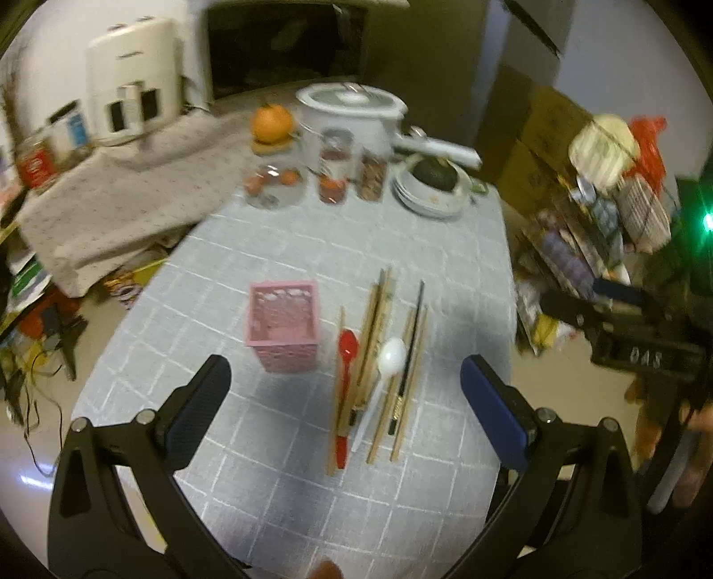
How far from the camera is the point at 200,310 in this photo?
1.217 feet

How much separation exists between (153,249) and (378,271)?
23.78 inches

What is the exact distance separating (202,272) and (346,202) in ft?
1.020

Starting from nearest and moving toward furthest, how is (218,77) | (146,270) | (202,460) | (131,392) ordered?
(202,460) < (131,392) < (218,77) < (146,270)

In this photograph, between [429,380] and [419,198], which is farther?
[419,198]

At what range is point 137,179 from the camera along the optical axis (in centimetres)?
48.3

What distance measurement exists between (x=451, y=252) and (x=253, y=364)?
394 millimetres

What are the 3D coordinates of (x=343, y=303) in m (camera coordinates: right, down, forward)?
(-0.001, 0.033, 0.405)

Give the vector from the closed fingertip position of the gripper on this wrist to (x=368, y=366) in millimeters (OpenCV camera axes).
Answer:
(32, 77, 215)

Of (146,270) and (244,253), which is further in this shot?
(146,270)

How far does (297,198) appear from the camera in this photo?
53.3 centimetres

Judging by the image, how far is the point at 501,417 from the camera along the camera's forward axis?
7.2 centimetres

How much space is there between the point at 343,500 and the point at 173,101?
815 millimetres

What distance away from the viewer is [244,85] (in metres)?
0.473

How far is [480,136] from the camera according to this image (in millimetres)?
670

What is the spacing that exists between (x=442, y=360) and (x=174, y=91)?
0.783m

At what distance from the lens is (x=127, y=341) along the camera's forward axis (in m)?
0.320

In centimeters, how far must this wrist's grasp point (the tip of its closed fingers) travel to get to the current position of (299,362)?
18.7

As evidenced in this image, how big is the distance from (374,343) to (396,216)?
0.928ft

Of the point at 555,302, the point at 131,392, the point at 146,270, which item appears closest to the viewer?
the point at 555,302

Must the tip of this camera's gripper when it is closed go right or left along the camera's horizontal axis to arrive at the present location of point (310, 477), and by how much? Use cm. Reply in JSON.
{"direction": "left", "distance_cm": 3.9}

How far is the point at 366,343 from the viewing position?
36.6 centimetres

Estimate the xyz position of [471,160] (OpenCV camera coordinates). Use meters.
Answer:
(0.294, -0.280, 0.545)

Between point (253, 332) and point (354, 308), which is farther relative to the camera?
point (354, 308)

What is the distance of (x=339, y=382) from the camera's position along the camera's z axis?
33.1 centimetres

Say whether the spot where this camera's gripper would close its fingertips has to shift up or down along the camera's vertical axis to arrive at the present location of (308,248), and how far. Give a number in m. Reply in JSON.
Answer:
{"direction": "up", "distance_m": 0.091}

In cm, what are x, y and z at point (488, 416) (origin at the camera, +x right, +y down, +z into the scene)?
(5.2, 4.9, 8.1)
